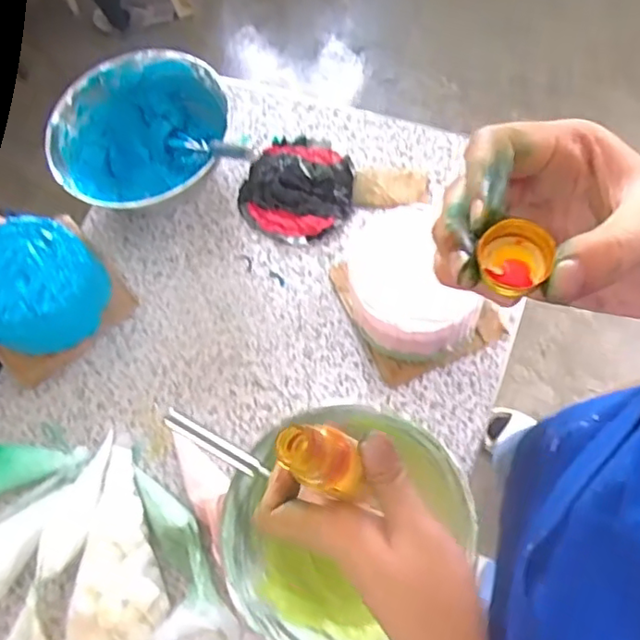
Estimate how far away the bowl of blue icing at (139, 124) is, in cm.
77.8
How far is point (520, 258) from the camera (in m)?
0.18
